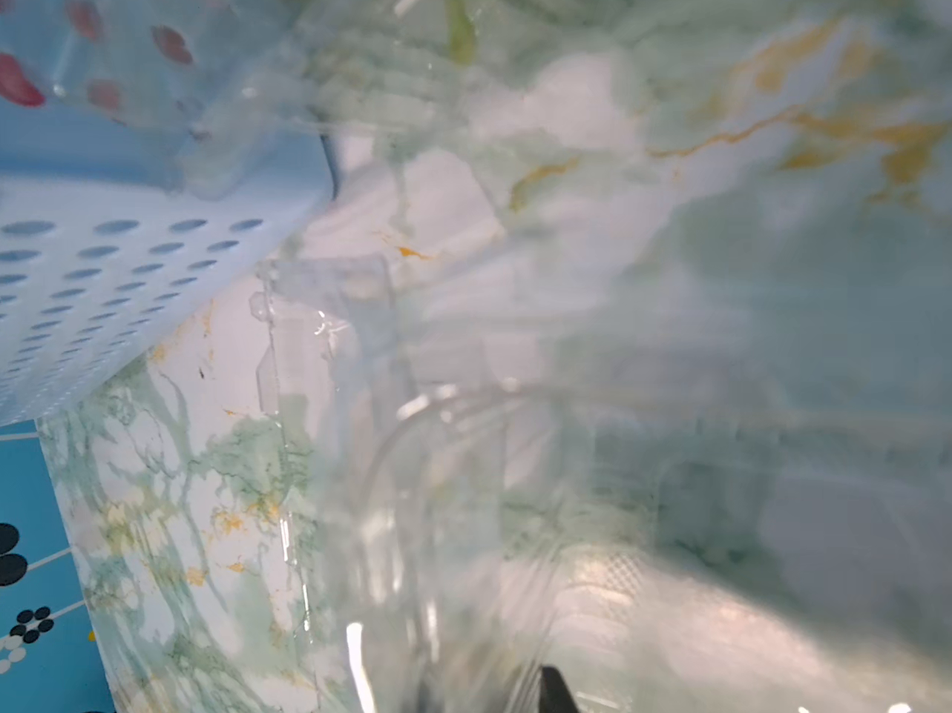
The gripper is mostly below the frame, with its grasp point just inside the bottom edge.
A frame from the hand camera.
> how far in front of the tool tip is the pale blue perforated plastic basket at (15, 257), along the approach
0.047 metres
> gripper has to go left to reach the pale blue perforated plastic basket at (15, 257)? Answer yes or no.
Yes
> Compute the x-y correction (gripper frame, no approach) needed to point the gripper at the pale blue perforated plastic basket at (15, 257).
0.100 metres to the left and 0.068 metres up
